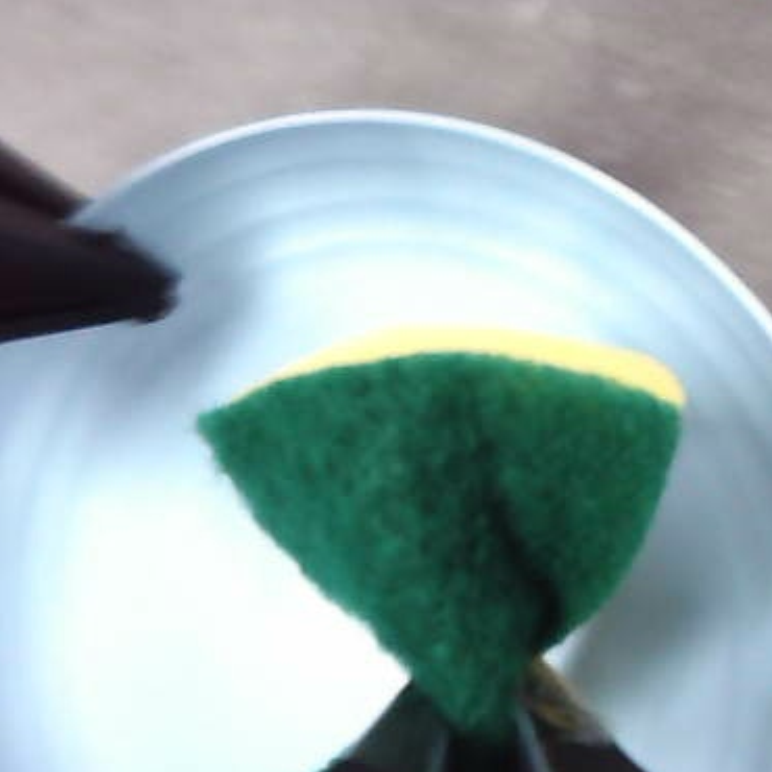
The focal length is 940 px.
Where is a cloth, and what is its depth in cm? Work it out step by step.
Position in the image: (455, 508)
Edges: (328, 597), (565, 368)
Span in the image = √((565 − 328)² + (597 − 368)²) = 330 px
Actual span ≈ 4.0 cm
Depth = focal length × actual span / span in the image = 940 × 4.0 / 330 = 11.4 cm
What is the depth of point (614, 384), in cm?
11.9
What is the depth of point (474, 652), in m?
0.110
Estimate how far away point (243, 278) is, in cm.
22.5
